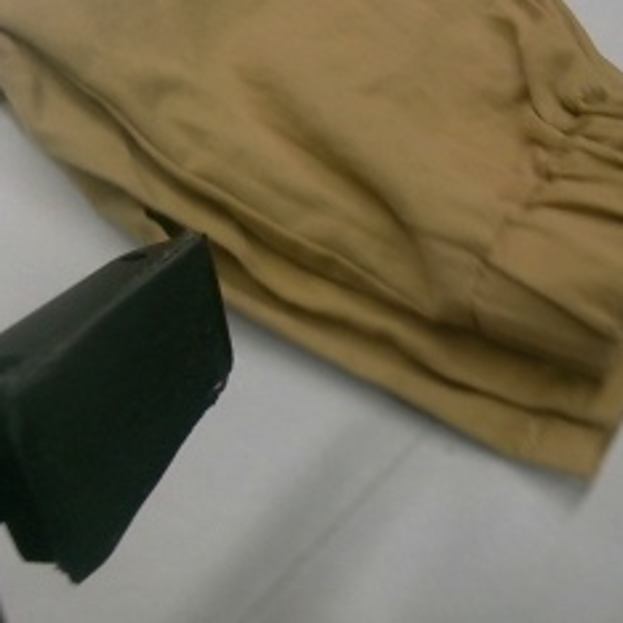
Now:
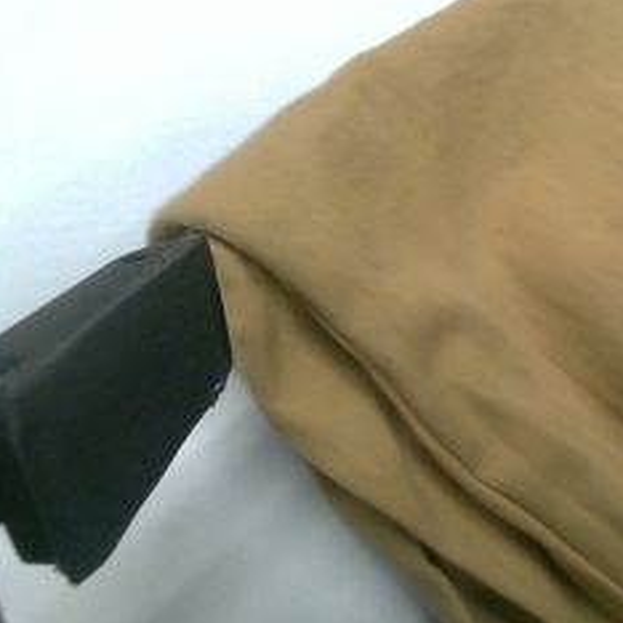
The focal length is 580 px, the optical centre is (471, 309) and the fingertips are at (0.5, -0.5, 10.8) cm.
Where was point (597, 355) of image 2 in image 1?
[281, 106]
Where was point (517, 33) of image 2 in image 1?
out of view
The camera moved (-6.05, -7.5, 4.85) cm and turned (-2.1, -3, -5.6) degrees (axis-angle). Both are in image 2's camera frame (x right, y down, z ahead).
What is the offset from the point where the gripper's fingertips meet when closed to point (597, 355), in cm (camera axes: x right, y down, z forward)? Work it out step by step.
In image 1: (281, 106)
Lens distortion: small
Corrected for the turn = (281, 106) rotated by (2.1, 3, 5.6) degrees = (333, 69)
Parallax in y = 69 - 355 = -286 px
Pixels from centre = 69 - 309 = -240 px
Depth = (focal length · move down - pixels from centre · move ahead) / parallax = (580 · (-7.5) - (-240) · 4.85) / (-286) = (-4350 - (-1164)) / (-286) = -3186 / (-286) = 11.1 cm
Right of the camera = (x - centre x) · depth / focal length = (597 - 471) · 11.1 / 580 = 2.4 cm
Down from the camera = (y - centre y) · depth / focal length = (355 - 309) · 11.1 / 580 = 0.9 cm
Offset = (right, down, depth) - fingertips = (2.4, 0.9, 11.1) - (0.5, -0.5, 10.8) = (1.9, 1.4, 0.3) cm
Between the fingers? maybe
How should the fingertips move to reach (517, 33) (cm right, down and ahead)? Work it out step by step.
In image 1: out of view, so can't triangulate
Depth by eye ≈ 16.1 cm
Right of the camera = (x - centre x) · depth / focal length = (517 - 471) · 16.1 / 580 = 1.3 cm
Down from the camera = (y - centre y) · depth / focal length = (33 - 309) · 16.1 / 580 = -7.7 cm
Offset = (right, down, depth) - fingertips = (1.3, -7.7, 16.1) - (0.5, -0.5, 10.8) = (0.8, -7.2, 5.3) cm
Between the fingers? no
